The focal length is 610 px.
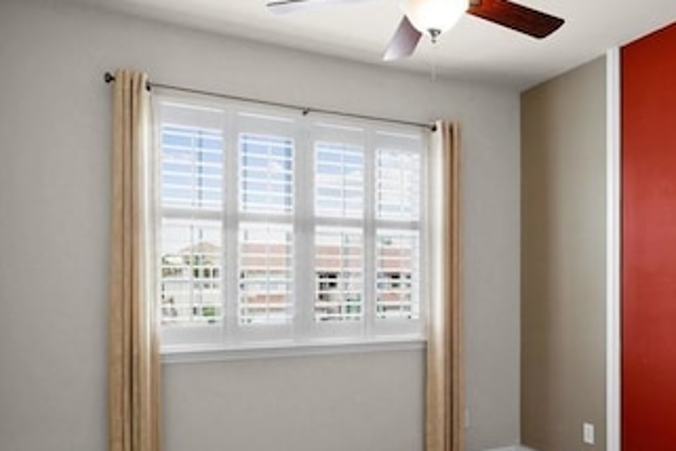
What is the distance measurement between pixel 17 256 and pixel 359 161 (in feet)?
6.46

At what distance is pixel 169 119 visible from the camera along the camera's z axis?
353 centimetres

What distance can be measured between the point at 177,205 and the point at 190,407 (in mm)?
1120

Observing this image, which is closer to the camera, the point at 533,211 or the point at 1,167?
the point at 1,167

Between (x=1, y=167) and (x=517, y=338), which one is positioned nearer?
(x=1, y=167)

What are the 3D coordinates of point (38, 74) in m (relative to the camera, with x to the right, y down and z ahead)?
(-1.45, -0.72, 3.25)

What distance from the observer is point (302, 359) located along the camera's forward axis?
11.9 ft

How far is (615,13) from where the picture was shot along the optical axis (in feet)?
10.5

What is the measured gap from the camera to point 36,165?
10.5ft

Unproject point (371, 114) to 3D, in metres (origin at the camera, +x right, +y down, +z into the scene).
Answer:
(0.24, -0.69, 3.98)

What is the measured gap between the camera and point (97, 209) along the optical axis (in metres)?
3.27

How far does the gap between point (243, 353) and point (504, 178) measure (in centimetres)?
222

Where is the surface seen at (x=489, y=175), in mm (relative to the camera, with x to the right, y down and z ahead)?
(1091, -337, 4287)

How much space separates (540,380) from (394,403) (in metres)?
1.07

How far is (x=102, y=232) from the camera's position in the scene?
3.27 metres

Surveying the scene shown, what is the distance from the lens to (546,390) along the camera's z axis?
3.98 metres

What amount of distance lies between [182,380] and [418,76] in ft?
8.04

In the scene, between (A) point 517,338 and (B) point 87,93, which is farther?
(A) point 517,338

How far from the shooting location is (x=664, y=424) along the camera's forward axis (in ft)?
10.1

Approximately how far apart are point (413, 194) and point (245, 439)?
188cm

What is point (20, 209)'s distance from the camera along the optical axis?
10.3ft
